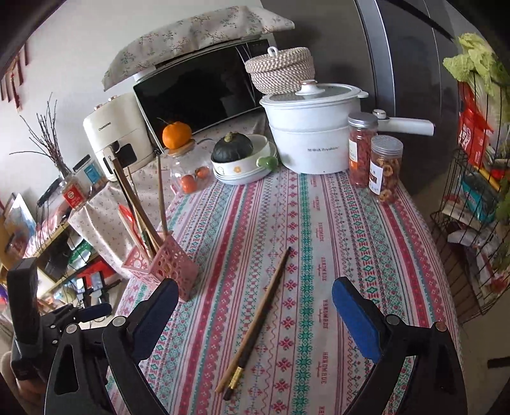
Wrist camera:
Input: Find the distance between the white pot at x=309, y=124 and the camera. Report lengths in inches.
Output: 12.8 inches
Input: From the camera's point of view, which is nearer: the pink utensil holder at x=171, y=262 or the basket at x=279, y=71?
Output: the pink utensil holder
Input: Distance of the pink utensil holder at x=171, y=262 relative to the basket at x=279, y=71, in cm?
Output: 43.2 centimetres
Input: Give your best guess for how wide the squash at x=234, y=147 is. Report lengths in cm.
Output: 9.6 centimetres
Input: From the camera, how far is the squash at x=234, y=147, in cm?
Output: 42.7 centimetres
